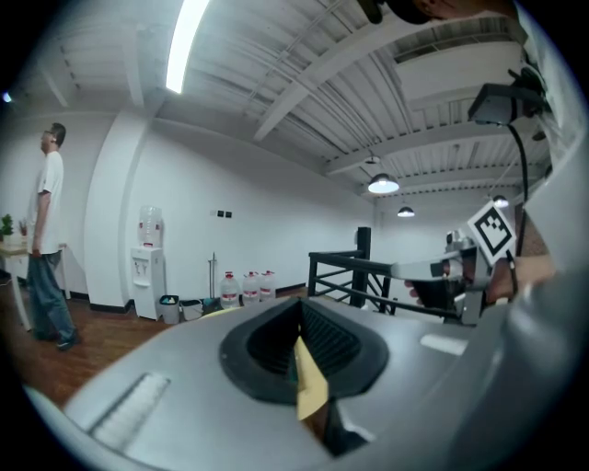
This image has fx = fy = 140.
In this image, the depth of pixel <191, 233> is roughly 1.54 m.
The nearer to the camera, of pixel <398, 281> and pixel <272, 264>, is pixel <272, 264>.
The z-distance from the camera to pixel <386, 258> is 4.48 m.
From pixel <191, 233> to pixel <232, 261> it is 0.68 m.
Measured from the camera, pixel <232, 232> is 1.87 m away.
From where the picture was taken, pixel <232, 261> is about 1.87 m away.
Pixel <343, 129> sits 1.87 m from the camera.
